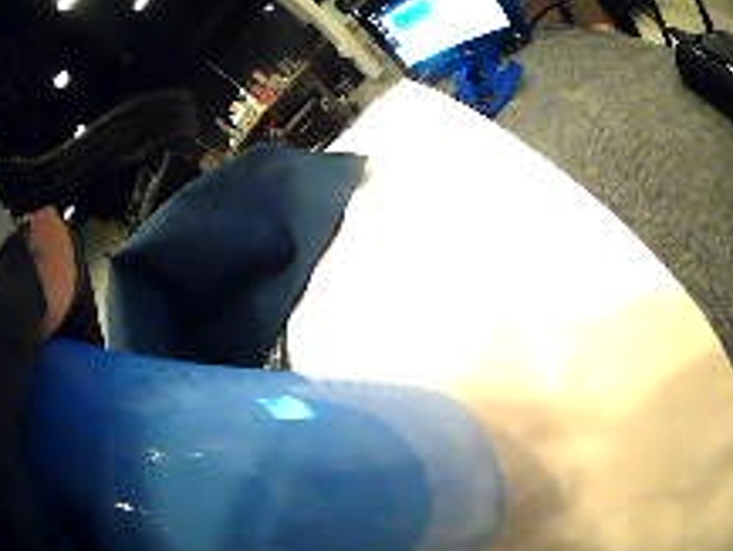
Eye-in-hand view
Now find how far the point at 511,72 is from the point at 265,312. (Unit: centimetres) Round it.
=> 24
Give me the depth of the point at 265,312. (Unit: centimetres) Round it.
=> 19
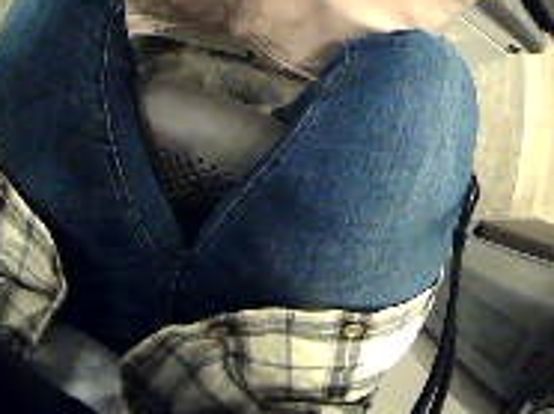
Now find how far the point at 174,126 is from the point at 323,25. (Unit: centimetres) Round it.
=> 22
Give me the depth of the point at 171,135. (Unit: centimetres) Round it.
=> 24
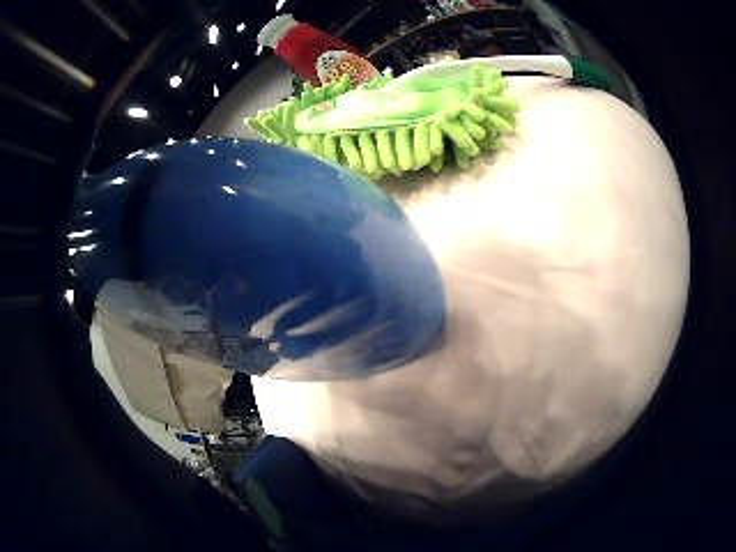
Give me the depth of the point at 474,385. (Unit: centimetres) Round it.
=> 5
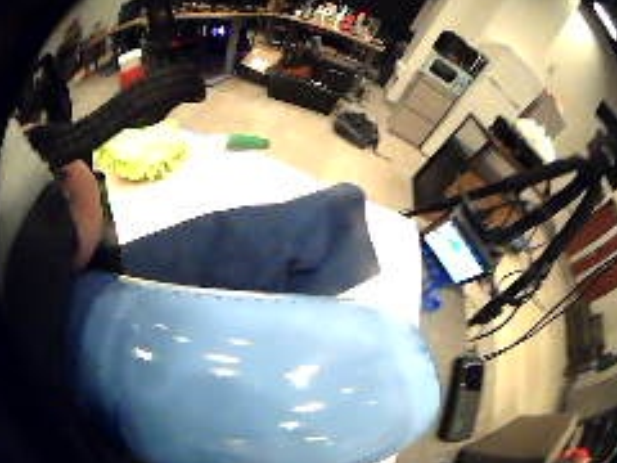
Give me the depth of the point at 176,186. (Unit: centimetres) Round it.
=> 28
